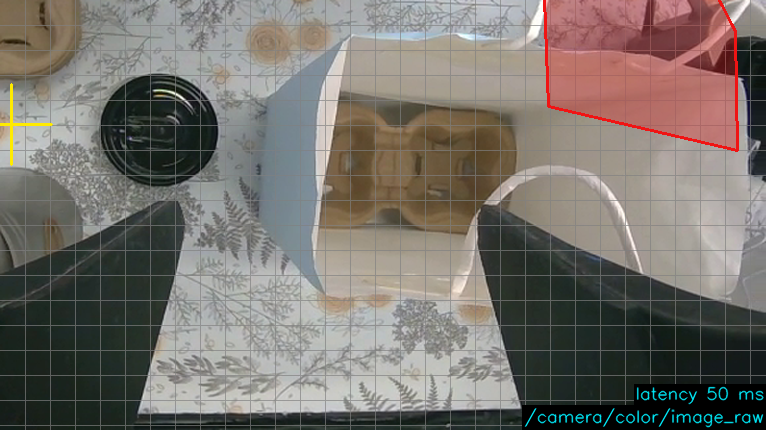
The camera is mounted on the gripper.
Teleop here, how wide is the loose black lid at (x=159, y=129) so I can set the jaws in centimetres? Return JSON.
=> {"answer_cm": 9.0}
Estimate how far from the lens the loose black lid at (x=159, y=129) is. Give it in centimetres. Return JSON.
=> {"answer_cm": 42.2}
